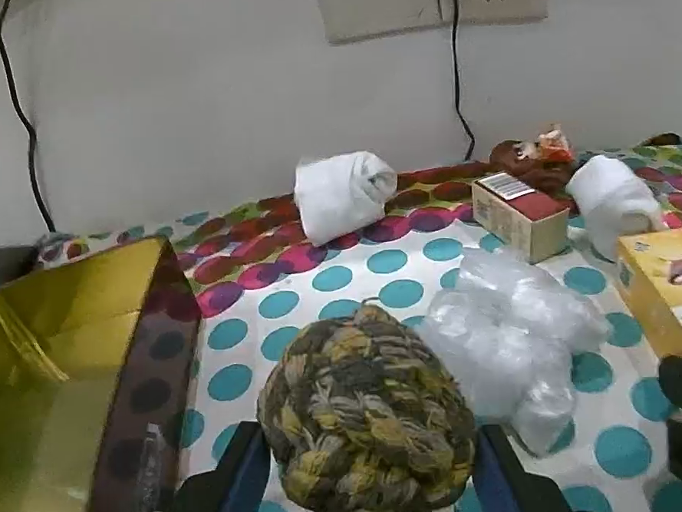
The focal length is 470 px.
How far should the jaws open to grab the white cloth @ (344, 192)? approximately 2.6 in
